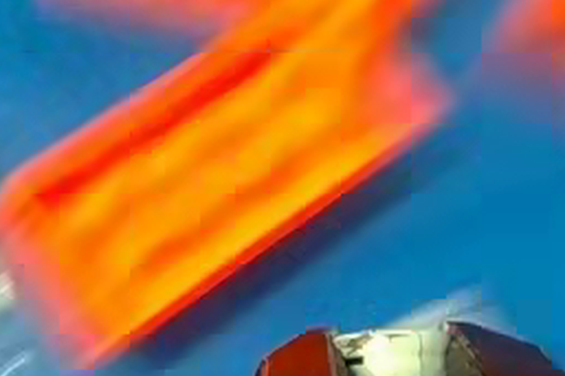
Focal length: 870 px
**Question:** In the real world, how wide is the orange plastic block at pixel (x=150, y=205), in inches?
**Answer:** Best guess: 1.2 in.

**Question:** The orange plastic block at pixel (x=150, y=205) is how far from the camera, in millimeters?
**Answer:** The camera is 129 mm from the orange plastic block at pixel (x=150, y=205).

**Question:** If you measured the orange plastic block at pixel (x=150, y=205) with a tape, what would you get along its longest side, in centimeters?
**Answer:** around 6.4 cm

